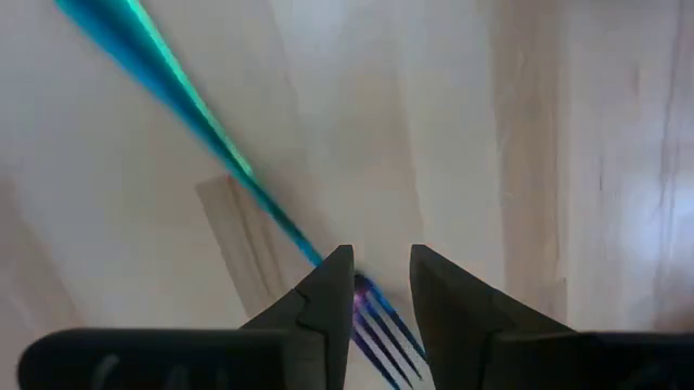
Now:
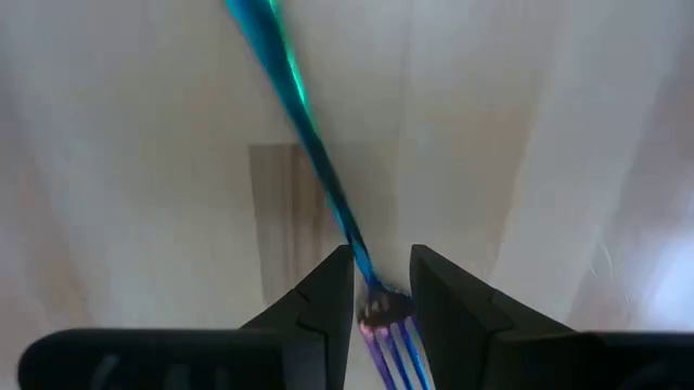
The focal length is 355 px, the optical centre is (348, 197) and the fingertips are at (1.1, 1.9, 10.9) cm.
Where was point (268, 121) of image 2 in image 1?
[198, 160]
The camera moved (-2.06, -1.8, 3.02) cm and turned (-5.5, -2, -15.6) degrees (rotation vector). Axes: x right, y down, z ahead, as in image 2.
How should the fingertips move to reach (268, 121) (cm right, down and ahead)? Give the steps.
Match in image 1: (198, 160)
Lens distortion: small
With the camera's turn undone = (198, 160) rotated by (5.5, 2, 15.6) degrees = (230, 88)
Parallax in x = 230 - 268 = -38 px
Pixels from centre = 230 - 348 = -118 px
Depth = (focal length × move right - pixels from centre × move ahead) / parallax = (355 × (-2.06) - (-118) × 3.02) / (-38) = (-731.3 - (-356.36)) / (-38) = -374.94 / (-38) = 9.9 cm
Right of the camera = (x - centre x) × depth / focal length = (268 - 348) × 9.9 / 355 = -2.2 cm
Down from the camera = (y - centre y) × depth / focal length = (121 - 197) × 9.9 / 355 = -2.1 cm
Offset = (right, down, depth) - fingertips = (-2.2, -2.1, 9.9) - (1.1, 1.9, 10.9) = (-3.3, -4.0, -1.0) cm
If I closed now, would that point be between the fingertips? no
